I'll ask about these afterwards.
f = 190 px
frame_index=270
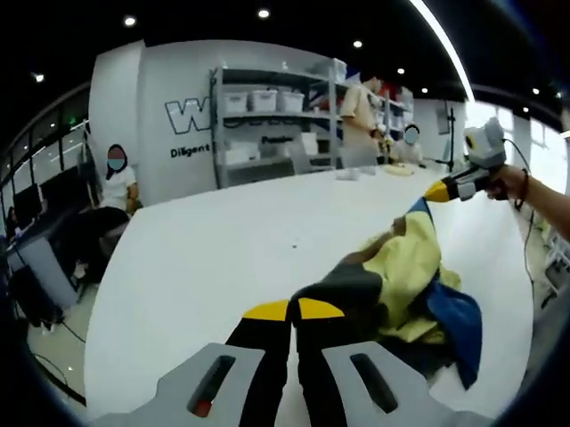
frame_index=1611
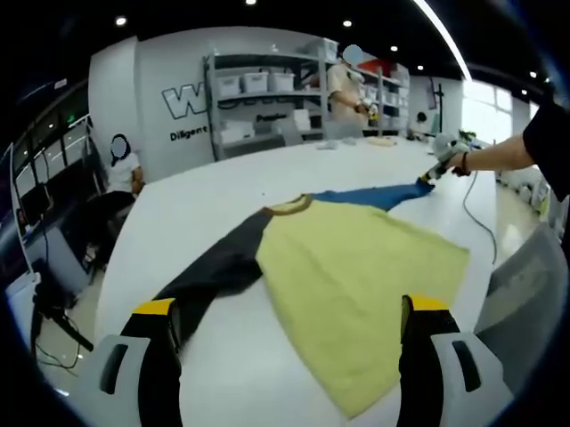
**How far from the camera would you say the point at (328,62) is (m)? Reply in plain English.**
Maybe 2.06 meters.

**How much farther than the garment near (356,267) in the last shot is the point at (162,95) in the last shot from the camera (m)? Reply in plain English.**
1.41 meters, approximately.

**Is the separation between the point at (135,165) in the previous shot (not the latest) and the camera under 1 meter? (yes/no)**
no

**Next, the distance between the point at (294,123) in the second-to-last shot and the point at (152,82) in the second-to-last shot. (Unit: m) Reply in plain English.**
Around 2.22 meters, point to point.

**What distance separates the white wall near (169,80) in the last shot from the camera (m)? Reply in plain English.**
1.65 meters.

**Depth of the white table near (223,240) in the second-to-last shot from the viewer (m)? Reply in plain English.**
Its depth is about 0.44 meters.

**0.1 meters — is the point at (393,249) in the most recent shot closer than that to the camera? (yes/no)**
no

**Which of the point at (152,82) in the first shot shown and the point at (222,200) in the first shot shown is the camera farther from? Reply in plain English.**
I think the point at (152,82) in the first shot shown.

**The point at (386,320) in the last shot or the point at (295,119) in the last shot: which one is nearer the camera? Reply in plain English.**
Going with the point at (386,320) in the last shot.

